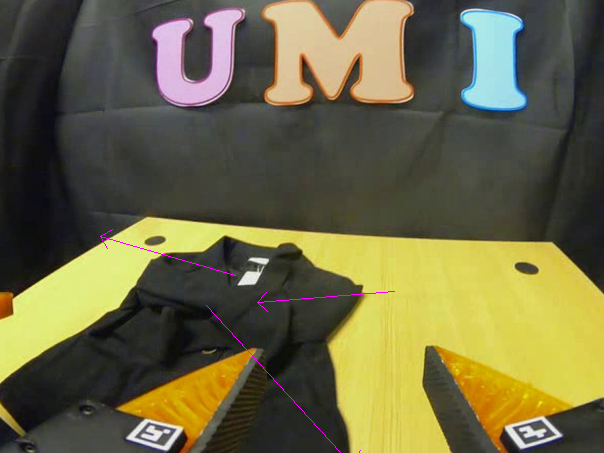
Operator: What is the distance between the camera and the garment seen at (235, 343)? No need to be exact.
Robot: about 33 cm
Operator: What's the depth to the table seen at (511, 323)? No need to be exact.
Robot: about 38 cm
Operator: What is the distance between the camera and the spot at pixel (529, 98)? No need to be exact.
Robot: about 60 cm
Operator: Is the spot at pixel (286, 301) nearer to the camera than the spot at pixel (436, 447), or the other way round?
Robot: the spot at pixel (436, 447)
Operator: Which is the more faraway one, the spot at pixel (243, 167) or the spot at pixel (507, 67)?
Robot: the spot at pixel (243, 167)
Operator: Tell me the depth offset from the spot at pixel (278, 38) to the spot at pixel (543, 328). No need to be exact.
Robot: about -33 cm
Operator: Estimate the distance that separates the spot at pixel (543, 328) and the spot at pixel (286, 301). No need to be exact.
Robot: about 36 cm
